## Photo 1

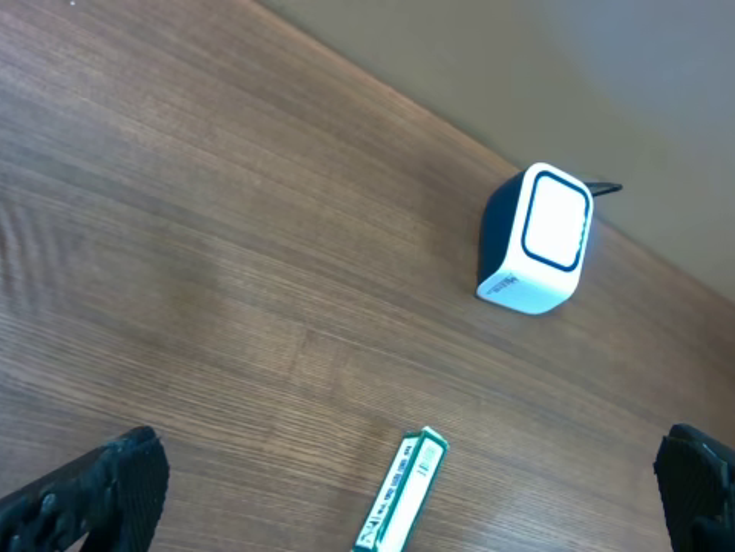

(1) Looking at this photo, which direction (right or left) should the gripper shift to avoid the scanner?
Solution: left
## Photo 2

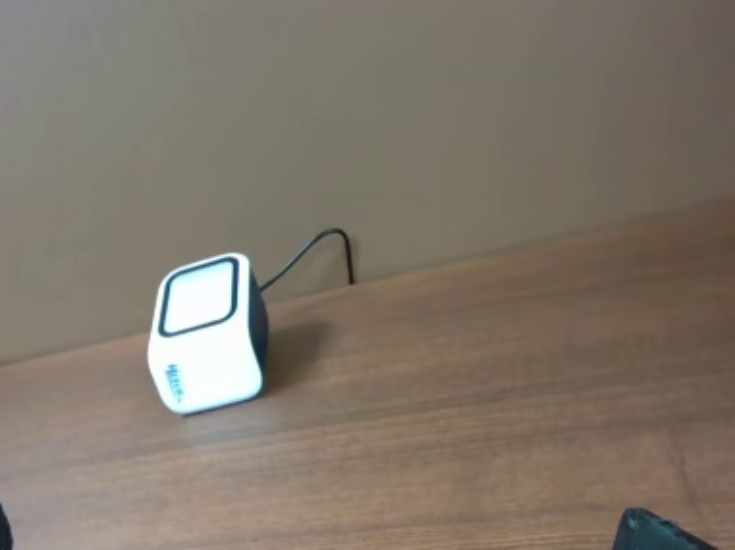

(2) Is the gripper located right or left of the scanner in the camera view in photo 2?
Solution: right
